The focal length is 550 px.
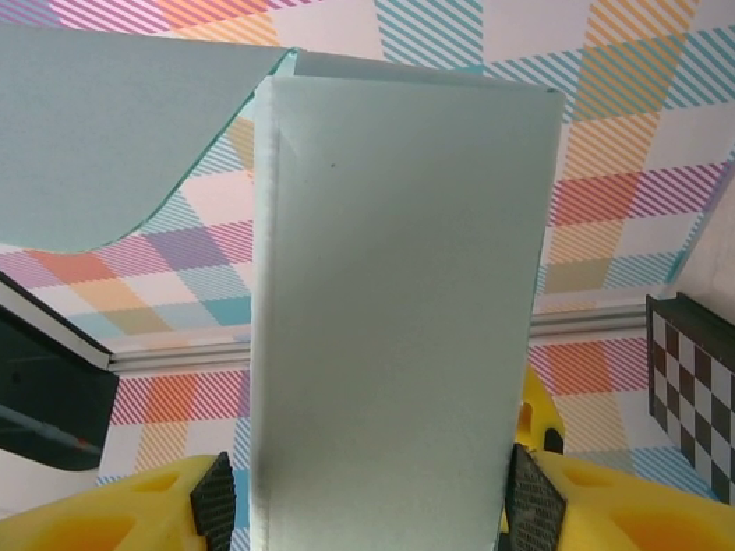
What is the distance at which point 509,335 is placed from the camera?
85 millimetres

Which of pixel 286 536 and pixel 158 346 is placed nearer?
pixel 286 536

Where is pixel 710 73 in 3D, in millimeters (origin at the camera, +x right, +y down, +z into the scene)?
(318, -188, 506)

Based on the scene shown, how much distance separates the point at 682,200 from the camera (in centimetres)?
65.6

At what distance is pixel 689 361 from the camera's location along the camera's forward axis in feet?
2.079

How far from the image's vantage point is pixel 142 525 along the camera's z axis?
66 millimetres

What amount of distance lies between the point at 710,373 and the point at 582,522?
625 mm

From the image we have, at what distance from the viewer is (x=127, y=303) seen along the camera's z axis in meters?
0.866

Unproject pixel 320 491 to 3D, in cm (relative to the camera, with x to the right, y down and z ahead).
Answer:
(-0.8, 3.6, 9.0)

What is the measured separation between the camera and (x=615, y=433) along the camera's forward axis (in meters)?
0.811

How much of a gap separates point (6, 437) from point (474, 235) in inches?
104.61

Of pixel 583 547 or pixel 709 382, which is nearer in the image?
pixel 583 547

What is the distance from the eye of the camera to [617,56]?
0.493 m

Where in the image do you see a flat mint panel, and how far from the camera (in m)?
(395, 341), 0.084 m

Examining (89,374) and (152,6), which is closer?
(152,6)

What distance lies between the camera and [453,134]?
0.076 m

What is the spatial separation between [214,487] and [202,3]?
0.468m

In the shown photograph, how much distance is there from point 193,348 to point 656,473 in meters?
0.768
